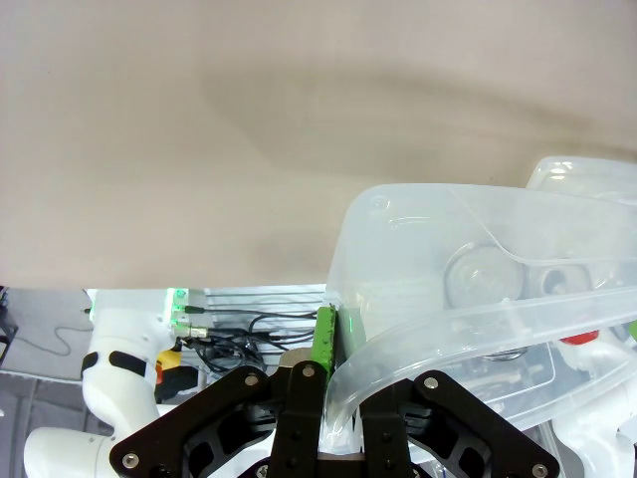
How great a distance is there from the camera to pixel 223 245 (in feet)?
1.17

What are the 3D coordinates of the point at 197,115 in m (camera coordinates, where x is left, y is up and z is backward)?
(0.093, 0.099, -0.255)

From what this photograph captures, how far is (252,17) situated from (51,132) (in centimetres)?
19.5

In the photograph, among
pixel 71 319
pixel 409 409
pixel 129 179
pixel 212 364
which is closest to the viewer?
pixel 409 409

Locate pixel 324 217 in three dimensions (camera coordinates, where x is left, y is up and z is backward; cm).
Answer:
(-0.6, 2.6, -34.6)

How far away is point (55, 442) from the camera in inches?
12.80

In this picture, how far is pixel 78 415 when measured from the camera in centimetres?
247.7

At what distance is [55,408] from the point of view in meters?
2.43

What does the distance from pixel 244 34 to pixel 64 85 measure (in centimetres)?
15.0

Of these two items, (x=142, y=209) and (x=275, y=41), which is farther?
(x=142, y=209)

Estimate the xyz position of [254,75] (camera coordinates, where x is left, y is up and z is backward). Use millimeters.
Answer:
(46, 122, -240)

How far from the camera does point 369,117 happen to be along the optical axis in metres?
0.28

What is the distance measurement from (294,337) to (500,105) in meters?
0.61

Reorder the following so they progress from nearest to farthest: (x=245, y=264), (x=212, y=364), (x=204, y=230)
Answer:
(x=204, y=230) → (x=245, y=264) → (x=212, y=364)

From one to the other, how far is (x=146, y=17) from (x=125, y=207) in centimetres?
17.8

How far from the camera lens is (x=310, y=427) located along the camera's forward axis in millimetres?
87

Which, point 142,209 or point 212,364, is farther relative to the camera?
point 212,364

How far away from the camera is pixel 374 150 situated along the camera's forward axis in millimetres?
298

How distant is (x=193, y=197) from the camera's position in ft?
1.02

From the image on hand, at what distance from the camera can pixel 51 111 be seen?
22.5 centimetres

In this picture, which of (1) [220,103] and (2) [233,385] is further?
(1) [220,103]

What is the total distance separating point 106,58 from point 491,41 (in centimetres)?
29.3

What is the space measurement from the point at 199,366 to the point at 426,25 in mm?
792
